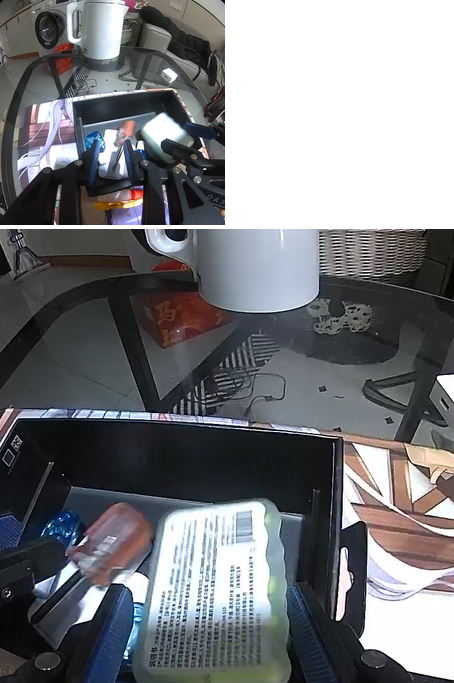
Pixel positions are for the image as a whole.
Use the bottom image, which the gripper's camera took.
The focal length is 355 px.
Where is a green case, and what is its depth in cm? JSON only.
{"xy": [222, 595], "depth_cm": 11.0}
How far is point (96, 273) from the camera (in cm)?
151.9
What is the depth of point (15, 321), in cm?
139.4
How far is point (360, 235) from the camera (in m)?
0.550
